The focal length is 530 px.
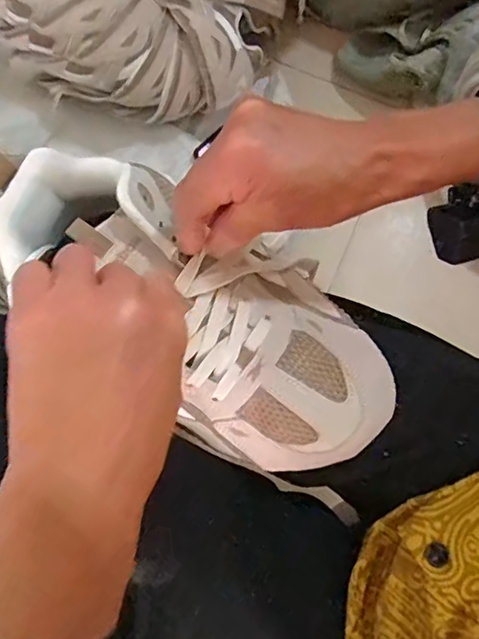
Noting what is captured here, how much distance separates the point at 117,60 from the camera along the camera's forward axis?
2.073 ft

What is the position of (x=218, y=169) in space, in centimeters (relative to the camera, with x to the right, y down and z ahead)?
(-0.9, -6.7, 23.7)

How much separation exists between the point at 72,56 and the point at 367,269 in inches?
18.78

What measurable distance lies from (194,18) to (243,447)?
55.0cm

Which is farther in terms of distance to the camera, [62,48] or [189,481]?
[62,48]

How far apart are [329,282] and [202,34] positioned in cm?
36.6

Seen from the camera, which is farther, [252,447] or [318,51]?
[318,51]

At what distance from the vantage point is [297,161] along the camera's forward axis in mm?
235

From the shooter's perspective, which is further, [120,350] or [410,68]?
[410,68]

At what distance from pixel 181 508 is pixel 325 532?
0.104 metres

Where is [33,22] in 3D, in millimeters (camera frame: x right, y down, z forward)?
(-243, -351, 619)

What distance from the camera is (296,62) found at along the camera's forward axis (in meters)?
0.815

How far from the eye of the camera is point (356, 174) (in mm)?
244

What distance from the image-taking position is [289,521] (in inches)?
15.17

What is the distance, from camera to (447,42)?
69.9 cm

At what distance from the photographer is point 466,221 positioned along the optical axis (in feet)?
0.928

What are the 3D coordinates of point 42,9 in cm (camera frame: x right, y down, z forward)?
(-23.0, -36.2, 61.1)

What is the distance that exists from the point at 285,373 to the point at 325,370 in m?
0.023

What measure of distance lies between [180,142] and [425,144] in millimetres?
542

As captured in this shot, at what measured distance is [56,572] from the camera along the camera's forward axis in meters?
0.162

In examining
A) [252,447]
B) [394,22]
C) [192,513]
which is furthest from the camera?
[394,22]

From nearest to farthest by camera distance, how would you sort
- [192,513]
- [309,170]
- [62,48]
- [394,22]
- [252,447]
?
1. [309,170]
2. [252,447]
3. [192,513]
4. [62,48]
5. [394,22]

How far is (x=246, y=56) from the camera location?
670mm
